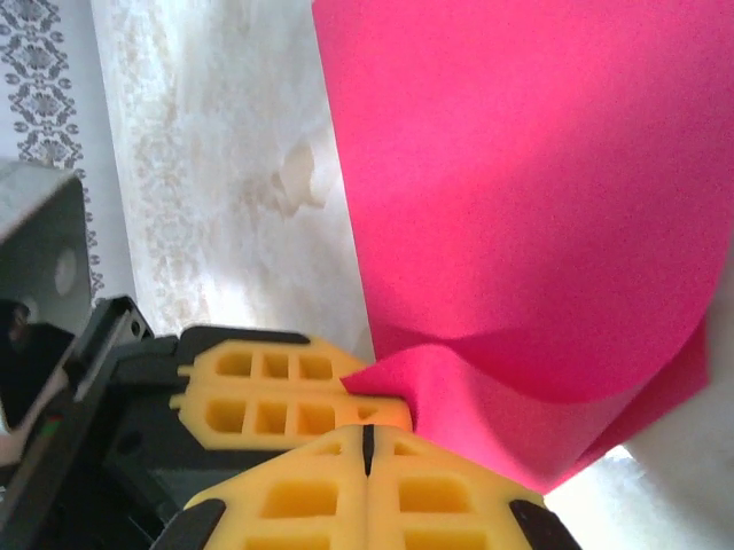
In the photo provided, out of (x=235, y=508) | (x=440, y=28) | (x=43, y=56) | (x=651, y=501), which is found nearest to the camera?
(x=235, y=508)

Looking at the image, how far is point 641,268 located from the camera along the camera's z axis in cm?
7.9

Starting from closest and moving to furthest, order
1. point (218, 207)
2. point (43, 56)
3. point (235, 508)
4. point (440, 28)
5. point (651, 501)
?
point (235, 508) → point (651, 501) → point (440, 28) → point (218, 207) → point (43, 56)

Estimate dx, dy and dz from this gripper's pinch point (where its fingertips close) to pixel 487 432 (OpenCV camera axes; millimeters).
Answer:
(30, 3, 20)

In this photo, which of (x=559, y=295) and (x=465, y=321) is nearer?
(x=559, y=295)

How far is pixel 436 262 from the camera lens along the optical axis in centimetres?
12.1

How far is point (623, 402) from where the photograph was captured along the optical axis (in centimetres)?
8.5

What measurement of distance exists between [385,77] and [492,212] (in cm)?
5.3

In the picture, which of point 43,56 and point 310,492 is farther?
point 43,56

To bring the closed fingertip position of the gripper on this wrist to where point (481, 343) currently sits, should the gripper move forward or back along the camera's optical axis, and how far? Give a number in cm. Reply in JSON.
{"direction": "forward", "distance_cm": 1.8}

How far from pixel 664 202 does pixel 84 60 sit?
744mm

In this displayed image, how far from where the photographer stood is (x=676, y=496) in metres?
0.080

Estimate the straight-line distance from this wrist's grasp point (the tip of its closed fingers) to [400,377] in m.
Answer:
0.038

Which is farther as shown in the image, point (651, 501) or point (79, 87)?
point (79, 87)

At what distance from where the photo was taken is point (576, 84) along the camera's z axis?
0.274ft

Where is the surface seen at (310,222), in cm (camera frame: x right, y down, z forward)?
(-2.2, -2.2, 17.6)

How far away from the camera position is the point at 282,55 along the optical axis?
17.5 centimetres

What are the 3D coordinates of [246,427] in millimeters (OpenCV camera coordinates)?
(-31, 38, 115)

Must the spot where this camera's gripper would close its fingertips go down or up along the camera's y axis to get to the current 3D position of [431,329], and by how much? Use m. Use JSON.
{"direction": "up", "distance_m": 0.022}

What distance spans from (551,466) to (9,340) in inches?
4.56

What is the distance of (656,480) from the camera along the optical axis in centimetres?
8.2

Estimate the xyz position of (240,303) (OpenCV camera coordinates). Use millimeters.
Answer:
(-73, 13, 259)

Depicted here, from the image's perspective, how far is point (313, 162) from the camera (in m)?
0.167

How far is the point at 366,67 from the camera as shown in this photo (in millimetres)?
133

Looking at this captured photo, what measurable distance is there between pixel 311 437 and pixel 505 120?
8.9cm

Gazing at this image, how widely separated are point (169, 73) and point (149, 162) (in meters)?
0.122

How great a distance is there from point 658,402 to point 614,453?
0.050 feet
